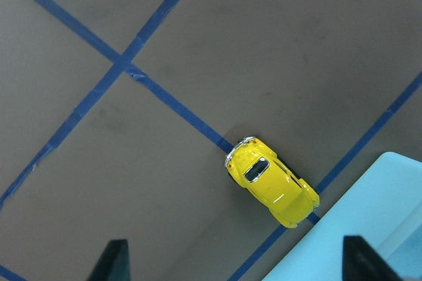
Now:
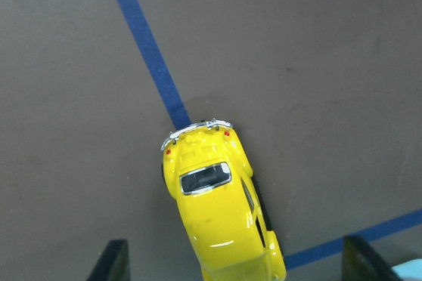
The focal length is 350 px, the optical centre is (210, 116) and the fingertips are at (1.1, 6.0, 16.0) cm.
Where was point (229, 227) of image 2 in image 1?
[279, 187]
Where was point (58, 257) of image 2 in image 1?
[194, 252]
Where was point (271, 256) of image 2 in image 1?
[306, 191]
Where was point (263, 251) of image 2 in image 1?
[301, 190]
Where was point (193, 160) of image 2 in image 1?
[246, 163]
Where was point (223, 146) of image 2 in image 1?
[256, 149]
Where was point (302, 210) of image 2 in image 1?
[310, 160]
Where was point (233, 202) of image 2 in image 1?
[275, 173]
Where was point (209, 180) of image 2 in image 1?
[258, 169]
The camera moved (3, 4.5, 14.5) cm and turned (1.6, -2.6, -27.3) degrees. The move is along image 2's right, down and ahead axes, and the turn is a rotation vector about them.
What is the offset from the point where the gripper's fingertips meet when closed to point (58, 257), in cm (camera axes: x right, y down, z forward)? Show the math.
Same point in image 1: (194, 252)
Lens distortion: small
Without the rotation = (194, 252) rotated by (-1.6, 2.6, 27.3) degrees = (146, 243)
Disparity in x = 146 - 58 = 88 px
Pixels from centre = 146 - 210 = -64 px
Depth = (focal length * move right - pixels from centre * move ahead) / disparity = (350 * 3 - (-64) * 14.5) / 88 = (1050 - (-928)) / 88 = 1978 / 88 = 22.5 cm
Right of the camera = (x - centre x) * depth / focal length = (58 - 210) * 22.5 / 350 = -9.8 cm
Down from the camera = (y - centre y) * depth / focal length = (257 - 116) * 22.5 / 350 = 9.1 cm
From the fingertips = (right, down, depth) - fingertips = (-9.8, 9.1, 22.5) - (1.1, 6.0, 16.0) = (-10.9, 3.1, 6.5) cm
If I closed now, would that point be between the fingertips? no
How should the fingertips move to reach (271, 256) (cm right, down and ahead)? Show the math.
Same point in image 1: (306, 191)
Lens distortion: small, but the parallax is too slight for a reliable depth
Depth by eye ≈ 18.8 cm
Right of the camera = (x - centre x) * depth / focal length = (271 - 210) * 18.8 / 350 = 3.3 cm
Down from the camera = (y - centre y) * depth / focal length = (256 - 116) * 18.8 / 350 = 7.5 cm
From the fingertips = (right, down, depth) - fingertips = (3.3, 7.5, 18.8) - (1.1, 6.0, 16.0) = (2.2, 1.5, 2.8) cm
If I closed now, would that point be between the fingertips? no
